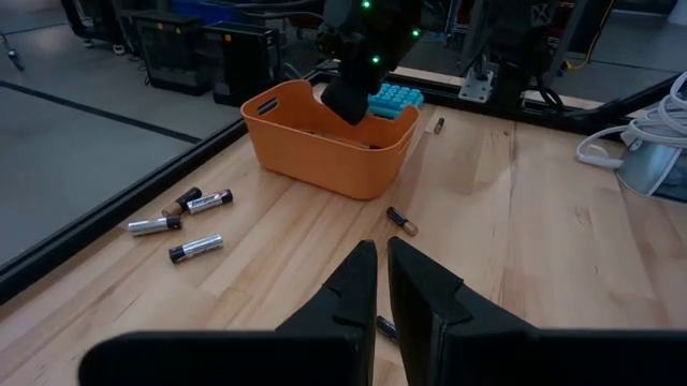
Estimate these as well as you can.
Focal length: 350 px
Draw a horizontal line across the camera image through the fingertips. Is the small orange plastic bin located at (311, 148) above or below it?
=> above
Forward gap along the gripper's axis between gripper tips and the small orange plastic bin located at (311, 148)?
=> 28.7 centimetres
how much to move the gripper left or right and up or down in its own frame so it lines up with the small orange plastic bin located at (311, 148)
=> left 4.9 centimetres, then down 2.7 centimetres
